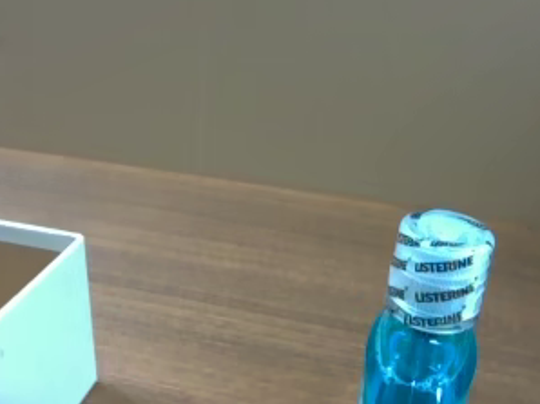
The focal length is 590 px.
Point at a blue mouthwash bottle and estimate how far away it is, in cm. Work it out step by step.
Pixel: (421, 381)
Endpoints: (364, 367), (469, 384)
Apparent size = sqrt((469 - 364)^2 + (384 - 367)^2) = 106 px
Actual size: about 3.5 cm
Depth = focal length * actual size / apparent size = 590 * 3.5 / 106 = 19.5 cm
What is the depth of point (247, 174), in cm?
64.4
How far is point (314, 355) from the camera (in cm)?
39.7
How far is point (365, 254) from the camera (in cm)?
52.6
